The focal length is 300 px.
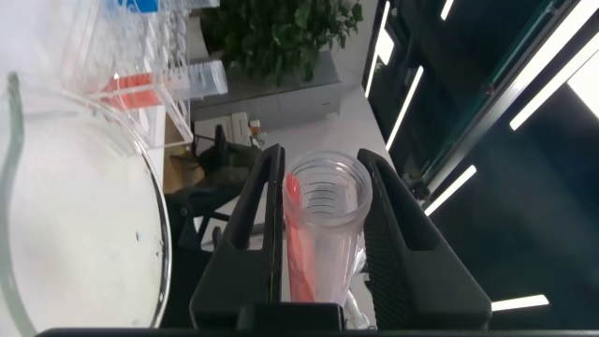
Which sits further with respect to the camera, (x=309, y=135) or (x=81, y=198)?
(x=309, y=135)

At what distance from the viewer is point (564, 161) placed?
3.065 m

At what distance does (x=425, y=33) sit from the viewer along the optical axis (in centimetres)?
433.7

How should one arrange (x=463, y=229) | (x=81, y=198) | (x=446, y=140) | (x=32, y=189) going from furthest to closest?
(x=463, y=229) > (x=446, y=140) > (x=81, y=198) > (x=32, y=189)

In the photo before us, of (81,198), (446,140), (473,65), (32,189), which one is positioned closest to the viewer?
(32,189)

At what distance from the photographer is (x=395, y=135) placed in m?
5.321

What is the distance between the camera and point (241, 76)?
331.5 centimetres

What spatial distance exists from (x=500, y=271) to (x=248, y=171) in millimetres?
3687

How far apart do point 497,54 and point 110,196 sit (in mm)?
4119

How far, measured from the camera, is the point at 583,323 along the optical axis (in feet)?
10.588

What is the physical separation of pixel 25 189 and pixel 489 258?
500.9 centimetres

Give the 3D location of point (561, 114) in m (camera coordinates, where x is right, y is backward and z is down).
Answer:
(2.643, -3.007, -0.570)

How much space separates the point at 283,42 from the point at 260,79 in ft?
2.233

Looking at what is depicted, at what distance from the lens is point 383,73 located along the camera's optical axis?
18.273ft

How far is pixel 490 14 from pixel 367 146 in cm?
196.8

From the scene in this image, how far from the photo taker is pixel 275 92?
3274 mm

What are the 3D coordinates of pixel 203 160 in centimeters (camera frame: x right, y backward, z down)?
(-91.3, -296.7, -10.8)

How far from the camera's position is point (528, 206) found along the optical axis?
350.7cm

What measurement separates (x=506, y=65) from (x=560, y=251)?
2123 mm

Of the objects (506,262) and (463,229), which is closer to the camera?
(506,262)

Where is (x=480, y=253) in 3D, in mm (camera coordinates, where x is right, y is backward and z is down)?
(2600, -4270, 1156)

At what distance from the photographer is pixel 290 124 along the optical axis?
3809mm
